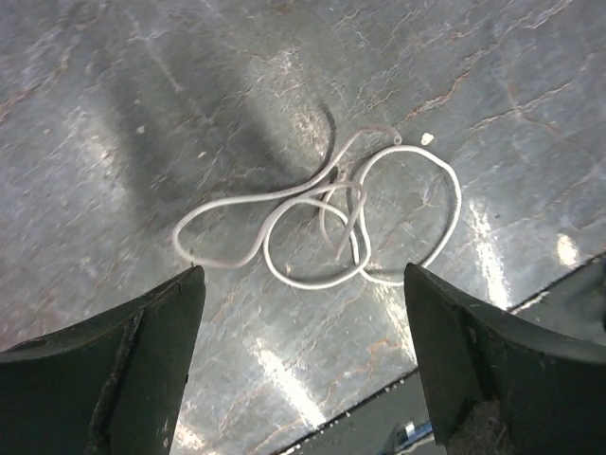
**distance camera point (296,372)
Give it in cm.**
~22.8 centimeters

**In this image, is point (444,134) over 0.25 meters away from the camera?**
No

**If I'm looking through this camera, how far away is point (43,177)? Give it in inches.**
~5.8 inches

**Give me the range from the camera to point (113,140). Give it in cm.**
~15.0 centimeters

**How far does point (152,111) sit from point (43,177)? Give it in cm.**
~5.2 centimeters

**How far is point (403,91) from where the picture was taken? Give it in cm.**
~17.8 centimeters

